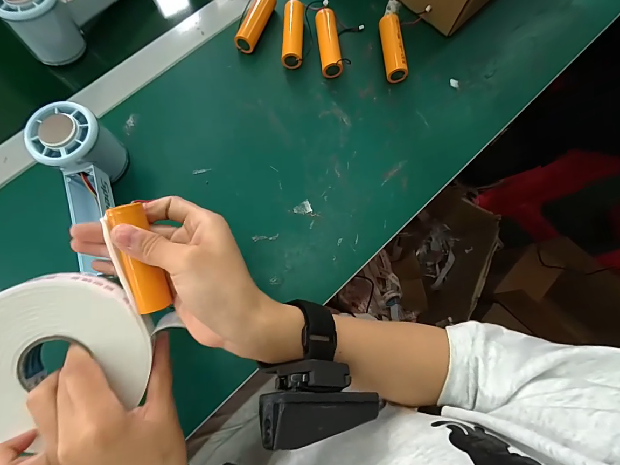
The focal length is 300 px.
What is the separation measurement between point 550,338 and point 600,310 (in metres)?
0.262

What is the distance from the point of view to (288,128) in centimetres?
32.2

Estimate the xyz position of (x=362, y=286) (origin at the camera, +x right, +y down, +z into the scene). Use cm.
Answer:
(14.3, 15.0, 84.9)

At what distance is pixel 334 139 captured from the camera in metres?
0.323

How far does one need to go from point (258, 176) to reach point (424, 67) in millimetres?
227

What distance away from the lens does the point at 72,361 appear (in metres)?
0.182

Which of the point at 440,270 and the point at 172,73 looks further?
the point at 440,270

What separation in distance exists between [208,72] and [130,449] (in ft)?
1.121

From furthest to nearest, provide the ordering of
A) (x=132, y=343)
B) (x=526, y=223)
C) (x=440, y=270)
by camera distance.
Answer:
1. (x=526, y=223)
2. (x=440, y=270)
3. (x=132, y=343)

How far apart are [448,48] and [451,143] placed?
123 mm

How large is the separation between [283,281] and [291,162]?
12.1 centimetres

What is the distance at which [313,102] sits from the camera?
0.334 m

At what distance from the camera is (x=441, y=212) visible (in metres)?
0.879

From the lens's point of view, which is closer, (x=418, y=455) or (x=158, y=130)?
(x=418, y=455)

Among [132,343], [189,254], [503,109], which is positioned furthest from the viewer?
[503,109]

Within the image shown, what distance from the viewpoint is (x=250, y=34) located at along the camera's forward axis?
325mm

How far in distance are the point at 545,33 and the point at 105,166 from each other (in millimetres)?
517

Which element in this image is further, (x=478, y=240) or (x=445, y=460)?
(x=478, y=240)

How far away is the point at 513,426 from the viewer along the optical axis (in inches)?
7.33

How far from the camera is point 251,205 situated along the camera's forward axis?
0.986ft

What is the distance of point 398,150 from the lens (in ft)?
1.060

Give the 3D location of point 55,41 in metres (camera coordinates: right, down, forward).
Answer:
(-0.264, -0.197, 0.307)

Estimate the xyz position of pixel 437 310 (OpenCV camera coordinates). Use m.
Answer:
(0.347, 0.215, 0.847)
